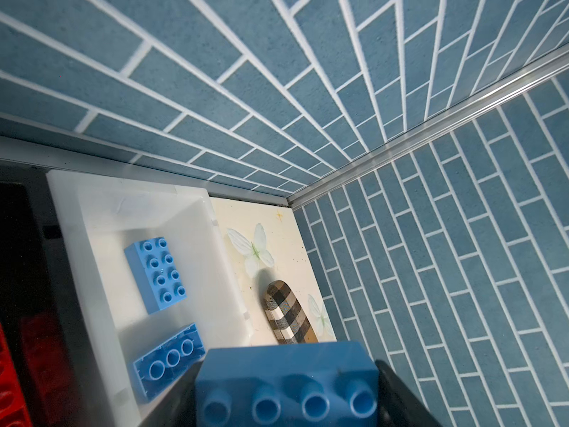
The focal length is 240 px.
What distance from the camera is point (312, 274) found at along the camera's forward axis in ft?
1.860

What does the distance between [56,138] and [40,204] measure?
0.453ft

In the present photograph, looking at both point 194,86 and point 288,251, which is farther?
point 288,251

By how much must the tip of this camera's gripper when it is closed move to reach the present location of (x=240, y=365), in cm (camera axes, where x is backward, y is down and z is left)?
(1.5, -0.9, 1.6)

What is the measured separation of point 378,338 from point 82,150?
638mm

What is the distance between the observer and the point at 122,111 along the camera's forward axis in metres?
0.223

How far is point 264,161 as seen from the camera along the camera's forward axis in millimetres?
409

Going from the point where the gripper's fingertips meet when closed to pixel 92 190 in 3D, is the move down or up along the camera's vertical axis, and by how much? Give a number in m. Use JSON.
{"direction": "up", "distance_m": 0.070}

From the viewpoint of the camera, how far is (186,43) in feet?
0.617

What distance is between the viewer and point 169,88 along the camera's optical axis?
0.217 metres

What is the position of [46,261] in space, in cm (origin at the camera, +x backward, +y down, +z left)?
(-12.1, 2.3, 12.0)

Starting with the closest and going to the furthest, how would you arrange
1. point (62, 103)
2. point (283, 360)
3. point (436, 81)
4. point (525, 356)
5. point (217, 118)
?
point (283, 360) < point (62, 103) < point (217, 118) < point (436, 81) < point (525, 356)

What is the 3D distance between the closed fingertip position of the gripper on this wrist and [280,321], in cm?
27.3

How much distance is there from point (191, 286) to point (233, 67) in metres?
0.197

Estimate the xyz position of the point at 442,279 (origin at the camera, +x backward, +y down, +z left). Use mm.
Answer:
(-508, 137, -345)

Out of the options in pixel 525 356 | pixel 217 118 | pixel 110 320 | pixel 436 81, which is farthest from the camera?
pixel 525 356

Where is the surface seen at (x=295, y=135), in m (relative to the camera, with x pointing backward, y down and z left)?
(-0.368, -0.109, -0.017)

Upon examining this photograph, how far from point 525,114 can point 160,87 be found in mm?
623

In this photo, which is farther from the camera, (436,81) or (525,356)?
(525,356)

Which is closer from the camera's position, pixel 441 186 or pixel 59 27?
pixel 59 27

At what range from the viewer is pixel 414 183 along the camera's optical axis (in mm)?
543

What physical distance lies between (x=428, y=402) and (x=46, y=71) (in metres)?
0.769

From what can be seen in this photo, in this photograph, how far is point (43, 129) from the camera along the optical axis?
212 millimetres

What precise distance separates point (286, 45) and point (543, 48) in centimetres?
48.0

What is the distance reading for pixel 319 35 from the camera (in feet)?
0.733

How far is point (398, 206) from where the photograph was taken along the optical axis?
55.6 centimetres

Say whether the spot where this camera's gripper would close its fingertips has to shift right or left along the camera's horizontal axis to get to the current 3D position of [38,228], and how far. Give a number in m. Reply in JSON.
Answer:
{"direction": "left", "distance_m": 0.127}
